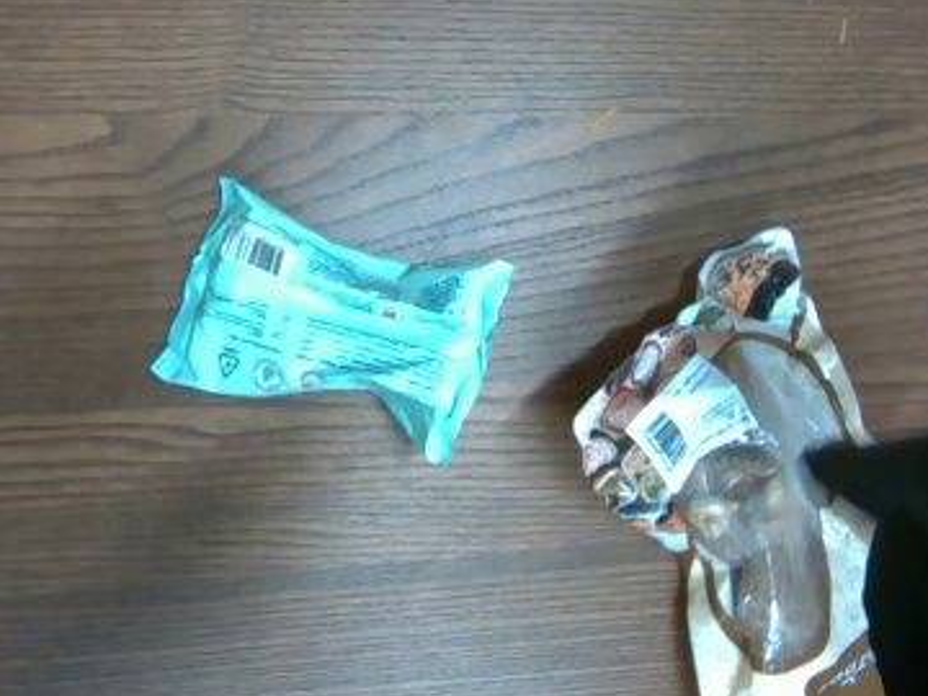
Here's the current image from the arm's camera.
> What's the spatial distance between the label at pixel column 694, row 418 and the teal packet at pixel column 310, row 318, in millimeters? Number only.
152
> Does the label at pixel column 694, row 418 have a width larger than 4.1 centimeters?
nope
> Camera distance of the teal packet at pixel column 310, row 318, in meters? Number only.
0.327
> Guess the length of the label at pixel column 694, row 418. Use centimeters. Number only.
4.4
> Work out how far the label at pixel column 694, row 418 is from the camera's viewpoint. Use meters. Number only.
0.318
